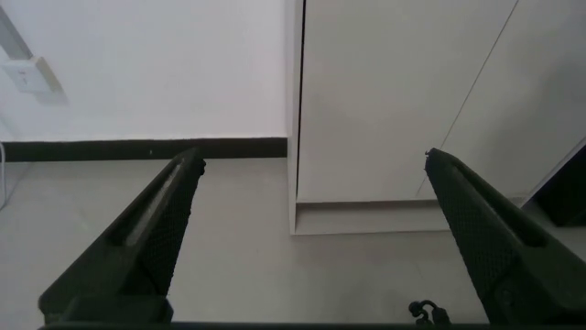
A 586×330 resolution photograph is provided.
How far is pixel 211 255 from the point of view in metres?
0.61

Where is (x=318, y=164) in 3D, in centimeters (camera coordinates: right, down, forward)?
(4.5, -0.9, 48.1)

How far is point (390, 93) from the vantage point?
1.298 ft

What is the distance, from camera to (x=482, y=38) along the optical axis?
35.1cm

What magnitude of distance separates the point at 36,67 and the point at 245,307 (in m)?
0.62

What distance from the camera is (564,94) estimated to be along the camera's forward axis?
0.42 metres

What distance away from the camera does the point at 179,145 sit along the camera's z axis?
2.459 ft

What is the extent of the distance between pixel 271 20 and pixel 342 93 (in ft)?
0.89

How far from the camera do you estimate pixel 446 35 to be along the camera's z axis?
34.5cm

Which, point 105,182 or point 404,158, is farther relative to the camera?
point 105,182

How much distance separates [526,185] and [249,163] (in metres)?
0.60

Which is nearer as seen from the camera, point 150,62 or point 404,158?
point 404,158

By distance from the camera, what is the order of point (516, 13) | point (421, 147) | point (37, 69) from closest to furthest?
point (516, 13)
point (421, 147)
point (37, 69)

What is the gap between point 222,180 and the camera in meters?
0.75

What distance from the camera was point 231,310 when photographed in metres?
0.54

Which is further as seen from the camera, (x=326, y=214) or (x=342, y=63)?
(x=326, y=214)

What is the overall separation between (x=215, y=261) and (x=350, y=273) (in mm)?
274

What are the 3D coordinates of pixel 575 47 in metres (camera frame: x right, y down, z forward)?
(0.359, -0.155, 0.367)

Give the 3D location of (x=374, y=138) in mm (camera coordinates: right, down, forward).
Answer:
(127, -48, 451)

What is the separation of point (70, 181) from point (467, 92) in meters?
0.86

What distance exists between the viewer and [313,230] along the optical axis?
2.112ft

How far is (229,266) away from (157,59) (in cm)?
44.6

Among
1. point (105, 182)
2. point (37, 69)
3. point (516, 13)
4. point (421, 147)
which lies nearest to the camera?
point (516, 13)
